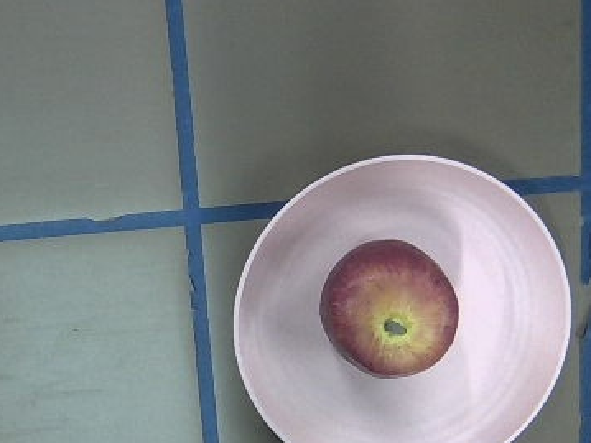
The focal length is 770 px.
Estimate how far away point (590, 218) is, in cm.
46.7
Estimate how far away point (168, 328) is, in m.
0.484
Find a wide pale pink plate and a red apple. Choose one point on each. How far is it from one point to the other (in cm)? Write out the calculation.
Wide pale pink plate: at (425, 425), depth ≈ 48.5 cm
Red apple: at (389, 300), depth ≈ 40.6 cm
Offset in the image plane ≈ 8.9 cm
Depth offset = 48.5 - 40.6 = 7.9 cm
Total distance = √(offset in the image plane² + depth offset²) = √(8.9² + 7.9²) = 11.9 cm
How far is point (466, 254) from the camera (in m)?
0.467
